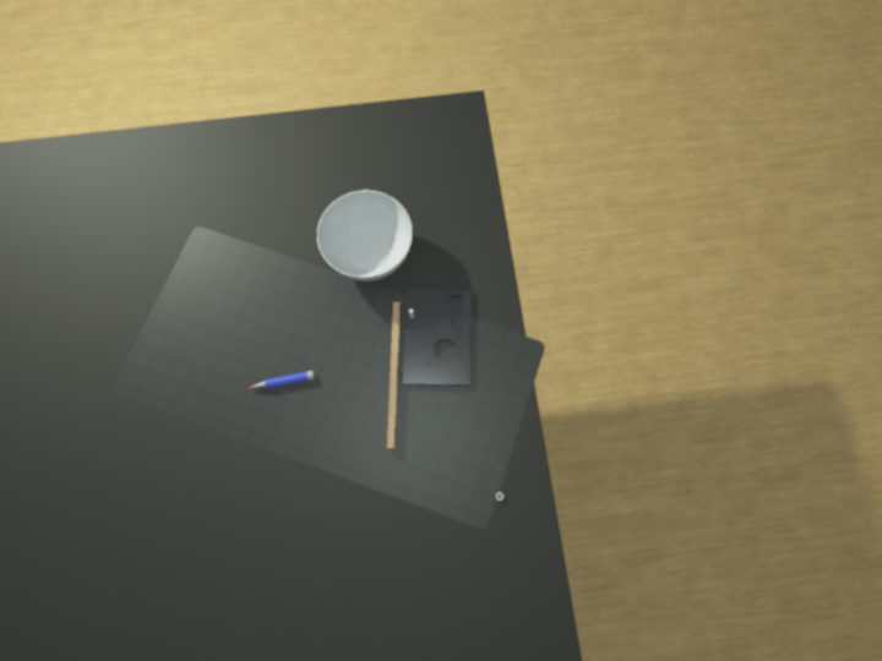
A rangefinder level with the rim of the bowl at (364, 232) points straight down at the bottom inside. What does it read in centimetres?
around 6.7 centimetres
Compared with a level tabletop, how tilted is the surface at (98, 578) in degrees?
around 0 deg
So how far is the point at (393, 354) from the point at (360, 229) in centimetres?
around 21.8 centimetres
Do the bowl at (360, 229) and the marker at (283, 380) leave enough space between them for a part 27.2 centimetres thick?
no
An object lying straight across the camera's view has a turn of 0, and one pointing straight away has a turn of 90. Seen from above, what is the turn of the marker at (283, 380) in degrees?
around 12 deg
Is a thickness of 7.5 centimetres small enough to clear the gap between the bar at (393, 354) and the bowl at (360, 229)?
no
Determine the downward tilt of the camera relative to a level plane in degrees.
around 74 deg
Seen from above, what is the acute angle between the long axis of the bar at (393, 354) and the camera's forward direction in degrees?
around 1 deg
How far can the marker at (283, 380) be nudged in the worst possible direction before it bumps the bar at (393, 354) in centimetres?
around 11.5 centimetres
